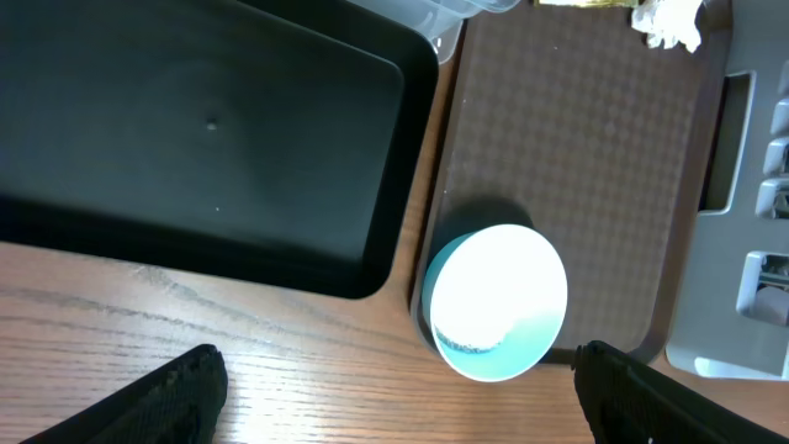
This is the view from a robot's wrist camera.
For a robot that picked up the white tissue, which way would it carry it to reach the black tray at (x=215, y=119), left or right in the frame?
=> Left
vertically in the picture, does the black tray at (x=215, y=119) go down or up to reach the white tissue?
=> Up
